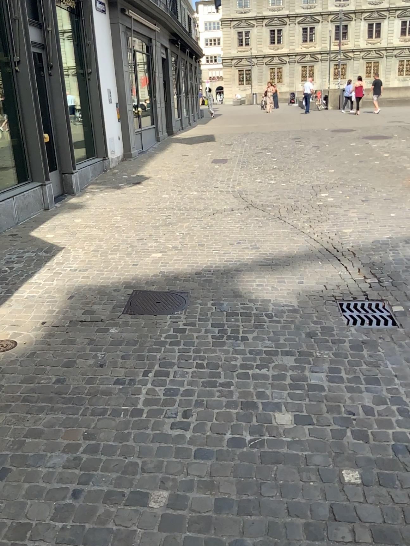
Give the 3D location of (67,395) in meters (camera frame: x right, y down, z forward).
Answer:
(-0.79, 0.70, 2.88)

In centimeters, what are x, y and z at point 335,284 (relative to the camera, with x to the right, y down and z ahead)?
(118, 10, 458)

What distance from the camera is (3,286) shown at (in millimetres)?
4511

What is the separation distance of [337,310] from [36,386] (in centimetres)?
233

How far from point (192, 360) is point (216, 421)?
0.67 metres

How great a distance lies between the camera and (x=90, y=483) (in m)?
2.23

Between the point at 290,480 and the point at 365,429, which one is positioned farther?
the point at 365,429

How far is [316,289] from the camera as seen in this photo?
14.7 feet

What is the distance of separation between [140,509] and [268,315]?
6.97 feet

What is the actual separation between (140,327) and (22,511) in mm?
1793

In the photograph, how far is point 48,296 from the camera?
429 centimetres

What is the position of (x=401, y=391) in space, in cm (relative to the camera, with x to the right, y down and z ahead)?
(110, 66, 287)

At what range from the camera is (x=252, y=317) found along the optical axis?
12.8 ft

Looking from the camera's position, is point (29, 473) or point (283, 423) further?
point (283, 423)

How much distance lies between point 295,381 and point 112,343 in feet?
4.20

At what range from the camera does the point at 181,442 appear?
98.3 inches

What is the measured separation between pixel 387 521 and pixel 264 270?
3.08m

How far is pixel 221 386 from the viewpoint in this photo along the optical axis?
9.81 ft

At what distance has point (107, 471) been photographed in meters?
2.30

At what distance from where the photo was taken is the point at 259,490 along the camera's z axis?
2.18 metres
